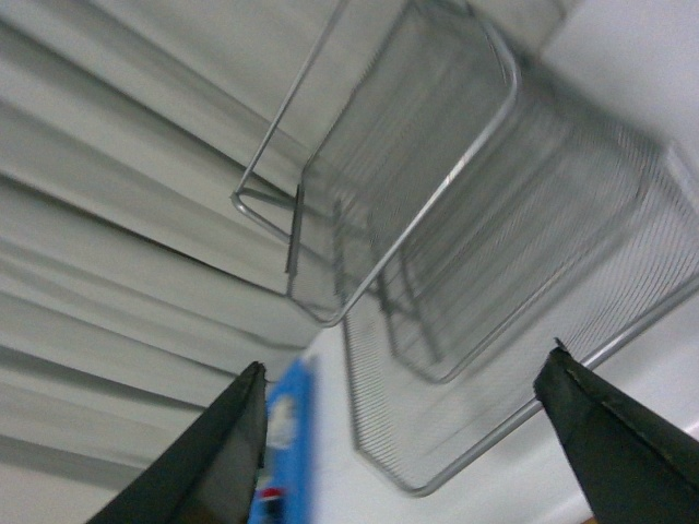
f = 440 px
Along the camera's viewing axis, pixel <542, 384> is 105 mm out.
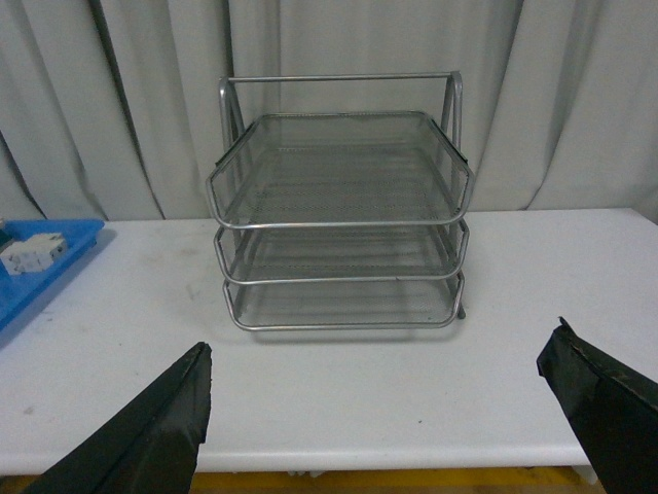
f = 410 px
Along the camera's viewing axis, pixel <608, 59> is 574 mm out.
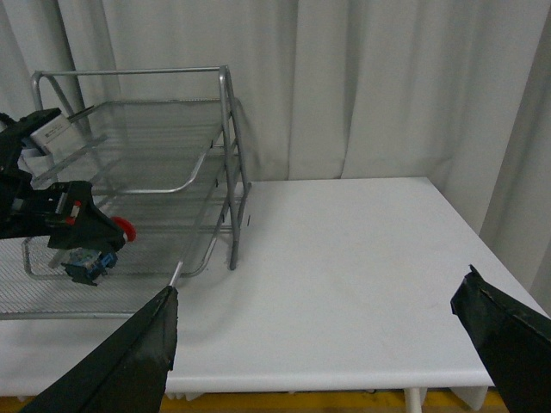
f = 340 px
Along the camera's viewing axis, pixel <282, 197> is 680 mm out.
